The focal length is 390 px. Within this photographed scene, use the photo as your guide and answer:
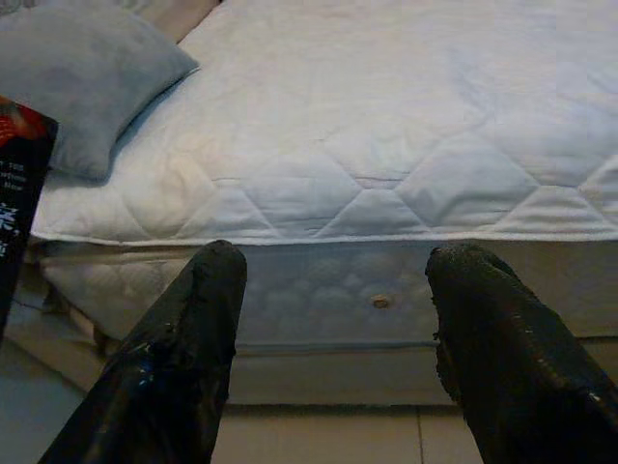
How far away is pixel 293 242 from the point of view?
496 millimetres

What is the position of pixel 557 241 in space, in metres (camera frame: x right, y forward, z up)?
(0.270, 0.423, -0.012)

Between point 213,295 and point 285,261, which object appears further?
point 285,261

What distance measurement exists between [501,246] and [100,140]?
21.54 inches

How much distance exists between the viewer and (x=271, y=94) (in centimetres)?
63.4

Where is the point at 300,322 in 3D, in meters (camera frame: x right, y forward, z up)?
(-0.012, 0.599, -0.141)

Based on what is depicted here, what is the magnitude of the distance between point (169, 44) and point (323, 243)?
531 millimetres

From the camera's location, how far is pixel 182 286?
0.250 ft

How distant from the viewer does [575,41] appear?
53.6 cm

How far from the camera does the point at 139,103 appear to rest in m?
0.659

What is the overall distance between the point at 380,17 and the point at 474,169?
52.2 cm

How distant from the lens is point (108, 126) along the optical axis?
57.5 cm

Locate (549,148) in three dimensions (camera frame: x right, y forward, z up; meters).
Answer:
(0.263, 0.426, 0.089)

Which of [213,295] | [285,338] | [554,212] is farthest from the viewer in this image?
[285,338]

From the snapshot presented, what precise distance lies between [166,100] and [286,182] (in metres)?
0.372

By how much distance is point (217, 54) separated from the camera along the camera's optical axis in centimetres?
85.7

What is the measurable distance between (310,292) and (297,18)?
0.690 meters

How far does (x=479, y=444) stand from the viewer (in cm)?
7.5

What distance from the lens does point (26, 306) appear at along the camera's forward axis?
0.625m

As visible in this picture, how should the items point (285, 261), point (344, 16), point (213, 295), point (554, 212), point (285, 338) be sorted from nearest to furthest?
1. point (213, 295)
2. point (554, 212)
3. point (285, 261)
4. point (285, 338)
5. point (344, 16)

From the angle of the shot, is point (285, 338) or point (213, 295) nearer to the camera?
point (213, 295)

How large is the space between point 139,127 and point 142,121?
2.3 centimetres

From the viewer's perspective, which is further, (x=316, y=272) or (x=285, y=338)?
(x=285, y=338)
